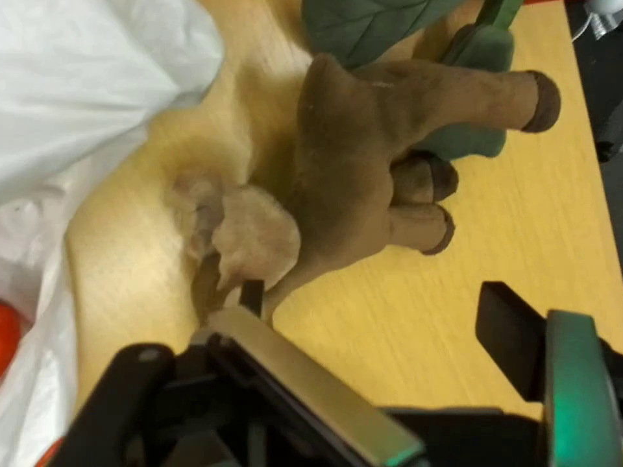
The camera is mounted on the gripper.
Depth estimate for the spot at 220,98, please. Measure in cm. 25.1 centimetres
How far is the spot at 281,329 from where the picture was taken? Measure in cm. 30.7 centimetres
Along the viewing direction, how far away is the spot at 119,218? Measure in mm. 250 millimetres
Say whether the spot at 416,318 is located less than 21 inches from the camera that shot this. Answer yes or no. yes
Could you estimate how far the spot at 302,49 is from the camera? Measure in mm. 260 millimetres
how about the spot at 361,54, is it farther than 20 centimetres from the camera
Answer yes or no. yes
